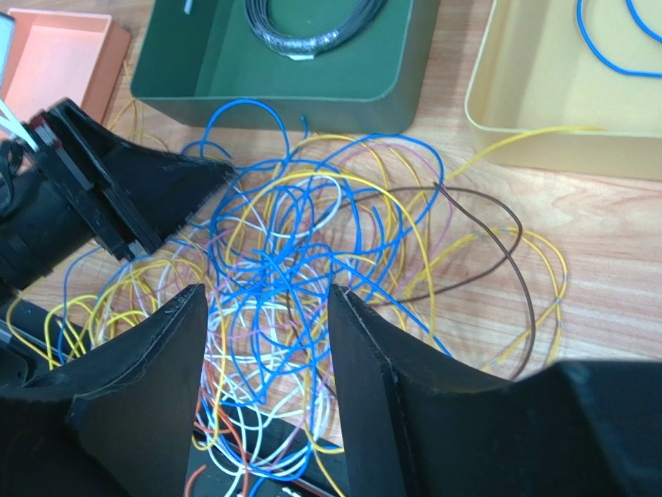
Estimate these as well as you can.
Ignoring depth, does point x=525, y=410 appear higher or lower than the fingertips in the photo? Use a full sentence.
In the photo, point x=525, y=410 appears lower than the fingertips.

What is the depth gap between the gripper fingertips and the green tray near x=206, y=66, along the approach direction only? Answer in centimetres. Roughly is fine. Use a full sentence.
The green tray near x=206, y=66 lies ahead of the gripper tips, along the gripper axis, by 28 centimetres.

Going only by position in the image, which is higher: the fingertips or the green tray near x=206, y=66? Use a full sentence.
In the image, the green tray near x=206, y=66 appears higher than the fingertips.

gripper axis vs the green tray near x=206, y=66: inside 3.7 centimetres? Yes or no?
no

